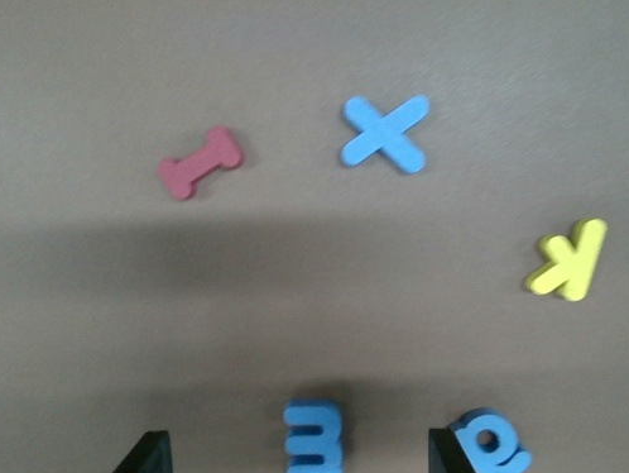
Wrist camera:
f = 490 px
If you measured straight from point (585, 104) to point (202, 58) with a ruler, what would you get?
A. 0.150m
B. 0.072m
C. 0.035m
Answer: A. 0.150m
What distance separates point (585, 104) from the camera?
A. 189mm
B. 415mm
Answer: A. 189mm
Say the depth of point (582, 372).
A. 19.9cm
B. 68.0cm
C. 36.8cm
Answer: A. 19.9cm
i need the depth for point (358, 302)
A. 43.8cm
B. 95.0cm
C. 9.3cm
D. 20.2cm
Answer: D. 20.2cm
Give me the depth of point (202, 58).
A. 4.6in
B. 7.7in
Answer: B. 7.7in
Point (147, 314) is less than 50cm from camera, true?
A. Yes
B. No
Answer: A. Yes
